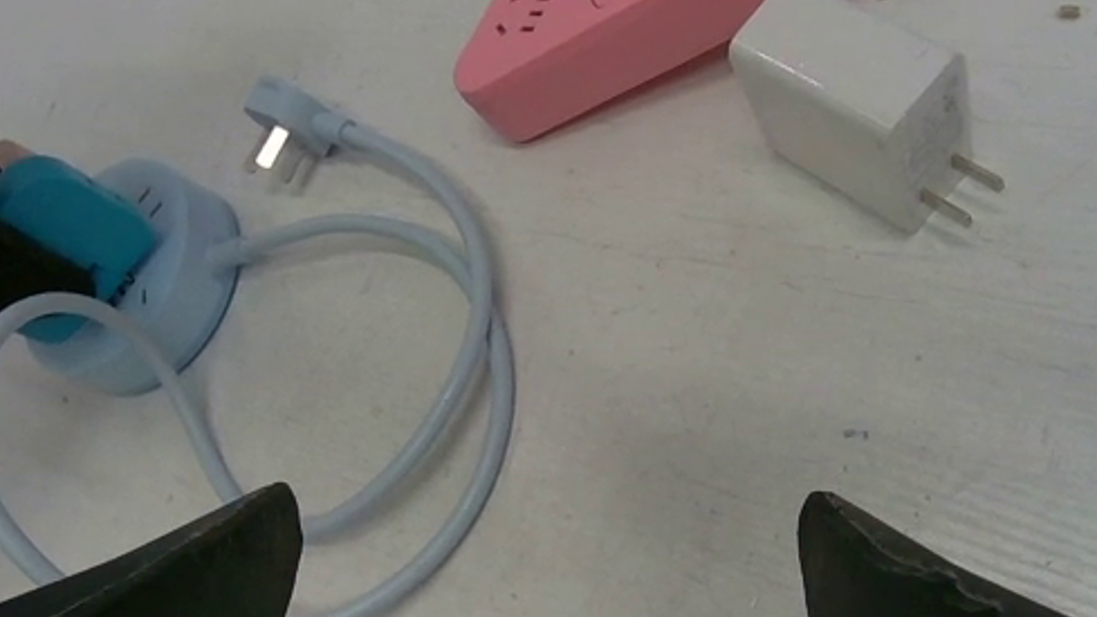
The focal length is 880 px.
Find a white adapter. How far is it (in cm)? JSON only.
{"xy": [860, 99], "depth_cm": 21.6}
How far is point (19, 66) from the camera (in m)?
0.52
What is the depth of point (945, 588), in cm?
9.9
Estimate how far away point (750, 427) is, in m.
0.26
